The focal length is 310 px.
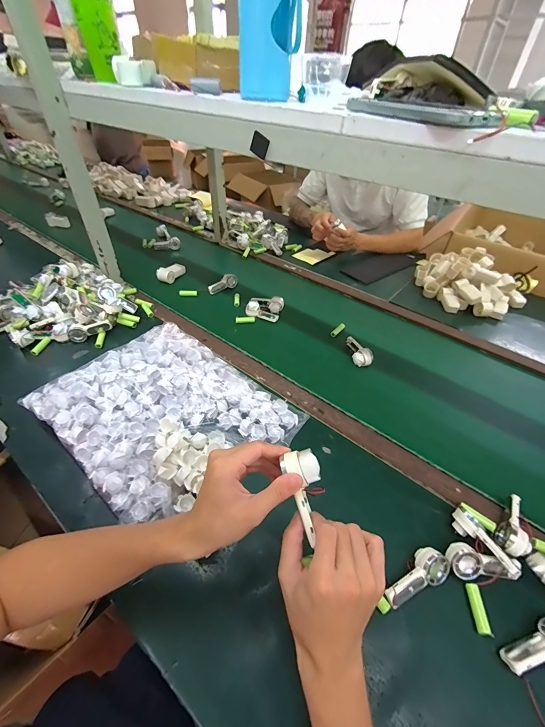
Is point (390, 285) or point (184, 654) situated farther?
point (390, 285)

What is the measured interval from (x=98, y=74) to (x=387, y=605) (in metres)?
1.02

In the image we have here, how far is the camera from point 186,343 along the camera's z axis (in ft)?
2.16

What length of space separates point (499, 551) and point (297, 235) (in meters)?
1.10

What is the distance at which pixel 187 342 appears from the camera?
66.6 cm

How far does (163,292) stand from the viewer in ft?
3.09

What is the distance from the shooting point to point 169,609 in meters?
0.39

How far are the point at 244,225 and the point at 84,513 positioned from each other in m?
1.07

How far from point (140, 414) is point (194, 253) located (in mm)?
799

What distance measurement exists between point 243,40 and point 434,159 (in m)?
0.32

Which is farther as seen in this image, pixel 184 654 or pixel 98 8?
pixel 98 8

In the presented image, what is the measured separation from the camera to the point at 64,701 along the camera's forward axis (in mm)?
403

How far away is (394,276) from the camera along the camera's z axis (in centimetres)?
101.7

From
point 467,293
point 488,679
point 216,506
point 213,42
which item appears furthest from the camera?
point 467,293

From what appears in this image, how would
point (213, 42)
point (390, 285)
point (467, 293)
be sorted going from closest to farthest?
point (213, 42)
point (467, 293)
point (390, 285)

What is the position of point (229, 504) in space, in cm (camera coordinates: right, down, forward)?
(-4.1, 13.5, 29.5)

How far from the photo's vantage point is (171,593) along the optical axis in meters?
0.40

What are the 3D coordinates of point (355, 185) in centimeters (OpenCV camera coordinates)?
(31.6, -67.9, 117.8)

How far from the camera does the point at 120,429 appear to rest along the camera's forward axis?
499 mm

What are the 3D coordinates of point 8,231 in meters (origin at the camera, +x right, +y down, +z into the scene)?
(-1.029, -0.514, 1.201)

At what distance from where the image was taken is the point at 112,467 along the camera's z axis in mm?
475

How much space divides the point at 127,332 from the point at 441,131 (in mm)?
715
